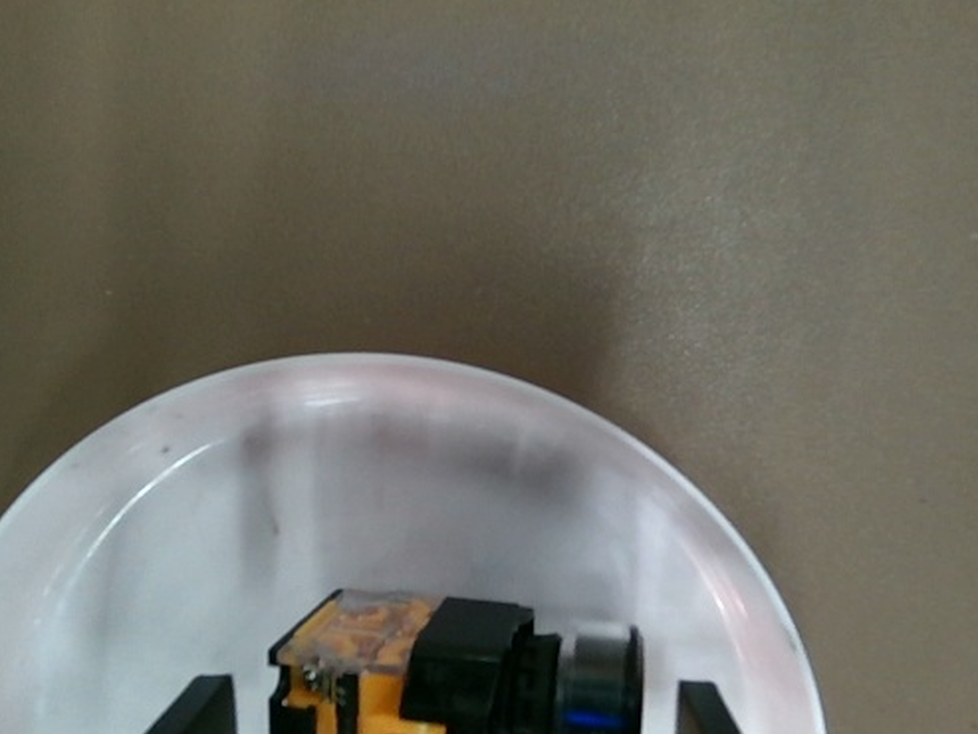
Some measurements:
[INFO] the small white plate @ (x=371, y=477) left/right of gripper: left
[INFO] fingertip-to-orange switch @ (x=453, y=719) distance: 3.0 cm
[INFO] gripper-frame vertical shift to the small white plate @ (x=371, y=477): 4.8 cm up
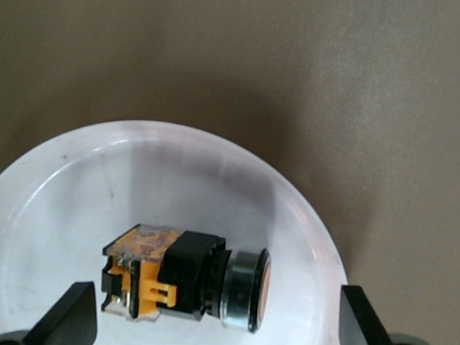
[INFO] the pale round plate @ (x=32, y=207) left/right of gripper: left
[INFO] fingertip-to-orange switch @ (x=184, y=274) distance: 1.7 cm
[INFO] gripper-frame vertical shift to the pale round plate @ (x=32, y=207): 2.5 cm up
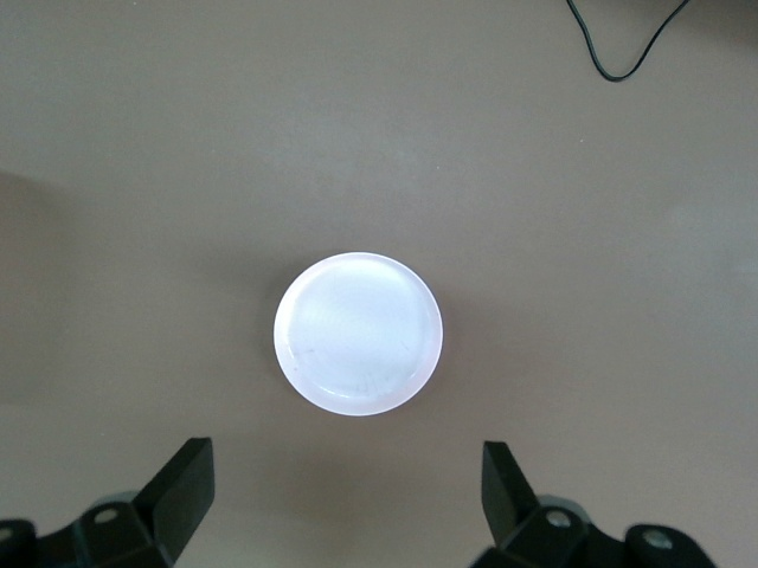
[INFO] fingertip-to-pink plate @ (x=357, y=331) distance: 35.5 cm
